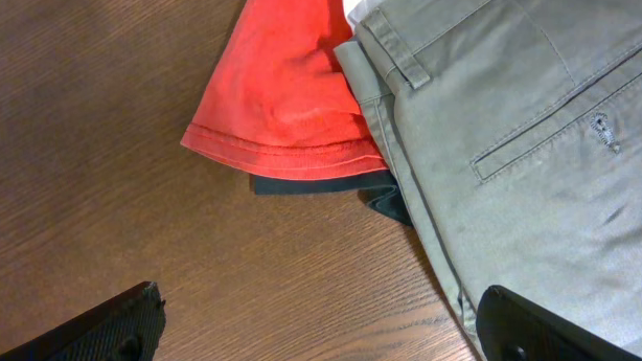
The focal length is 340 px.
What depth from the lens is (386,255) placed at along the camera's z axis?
22.4cm

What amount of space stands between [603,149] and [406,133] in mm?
108

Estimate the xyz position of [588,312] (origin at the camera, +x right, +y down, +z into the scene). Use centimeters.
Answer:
(16.0, 7.9, 20.2)

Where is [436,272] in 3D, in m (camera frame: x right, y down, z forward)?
(0.072, 0.057, 0.211)

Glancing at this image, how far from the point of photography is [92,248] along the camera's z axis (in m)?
0.229

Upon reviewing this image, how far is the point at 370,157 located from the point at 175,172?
0.131 m

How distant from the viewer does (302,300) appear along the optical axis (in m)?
0.225

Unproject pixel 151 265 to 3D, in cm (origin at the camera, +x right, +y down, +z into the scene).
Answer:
(-11.4, 5.7, 22.8)

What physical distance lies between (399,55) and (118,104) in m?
0.188

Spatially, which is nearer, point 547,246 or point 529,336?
point 529,336

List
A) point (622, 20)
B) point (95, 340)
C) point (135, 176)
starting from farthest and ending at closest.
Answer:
1. point (135, 176)
2. point (622, 20)
3. point (95, 340)

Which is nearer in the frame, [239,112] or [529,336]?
[529,336]

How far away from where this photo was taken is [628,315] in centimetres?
20.2

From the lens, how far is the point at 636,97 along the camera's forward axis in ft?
0.596

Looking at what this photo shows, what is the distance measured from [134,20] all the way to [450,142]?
224mm

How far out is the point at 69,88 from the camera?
231mm

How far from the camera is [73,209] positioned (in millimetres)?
230

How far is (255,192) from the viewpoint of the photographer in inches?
8.79

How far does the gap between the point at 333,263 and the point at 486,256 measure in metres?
0.094

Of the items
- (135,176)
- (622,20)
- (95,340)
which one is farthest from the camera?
(135,176)

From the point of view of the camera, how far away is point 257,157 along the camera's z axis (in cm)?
21.9

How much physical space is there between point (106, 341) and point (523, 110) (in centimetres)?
20.7

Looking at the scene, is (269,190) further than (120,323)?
Yes
